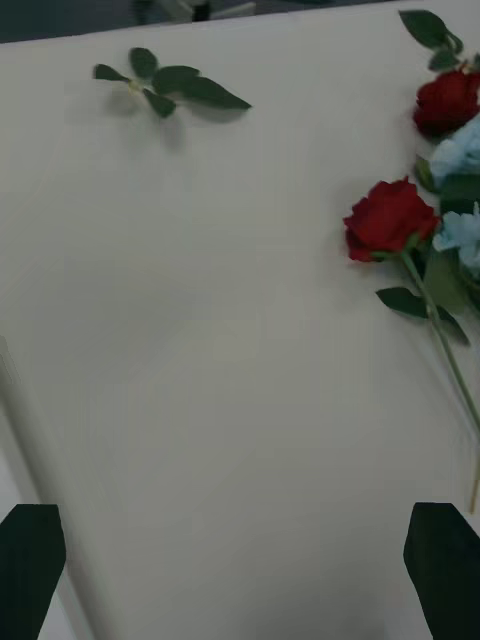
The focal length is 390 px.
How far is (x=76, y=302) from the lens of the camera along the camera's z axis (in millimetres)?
300

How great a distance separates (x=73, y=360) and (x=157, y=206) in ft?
0.492

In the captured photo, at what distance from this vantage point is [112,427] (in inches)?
11.15

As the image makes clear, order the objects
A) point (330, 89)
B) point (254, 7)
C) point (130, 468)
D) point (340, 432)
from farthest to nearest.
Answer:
point (254, 7) → point (330, 89) → point (340, 432) → point (130, 468)

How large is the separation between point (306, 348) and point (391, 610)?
8.58 inches

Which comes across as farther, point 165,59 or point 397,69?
point 397,69

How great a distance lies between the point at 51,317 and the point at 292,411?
0.204 m

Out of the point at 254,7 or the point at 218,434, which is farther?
the point at 254,7

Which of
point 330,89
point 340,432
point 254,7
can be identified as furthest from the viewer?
point 254,7

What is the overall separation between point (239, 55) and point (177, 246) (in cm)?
24.8

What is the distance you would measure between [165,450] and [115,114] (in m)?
0.299

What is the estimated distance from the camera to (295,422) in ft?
1.071

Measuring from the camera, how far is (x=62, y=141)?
334 millimetres

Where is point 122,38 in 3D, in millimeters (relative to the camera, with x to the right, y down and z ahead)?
(-114, -279, 384)

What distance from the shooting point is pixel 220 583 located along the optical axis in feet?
0.904

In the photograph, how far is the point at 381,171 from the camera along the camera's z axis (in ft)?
1.448

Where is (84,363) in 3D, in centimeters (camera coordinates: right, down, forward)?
(-11.3, 3.2, 29.0)

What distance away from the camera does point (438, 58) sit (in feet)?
1.753

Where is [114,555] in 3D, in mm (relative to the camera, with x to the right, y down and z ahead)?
(-83, 159, 261)

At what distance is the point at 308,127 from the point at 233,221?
6.19 inches

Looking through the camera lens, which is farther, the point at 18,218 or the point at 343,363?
the point at 343,363

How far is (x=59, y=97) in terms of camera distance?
0.345 m

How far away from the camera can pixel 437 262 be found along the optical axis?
0.391 m
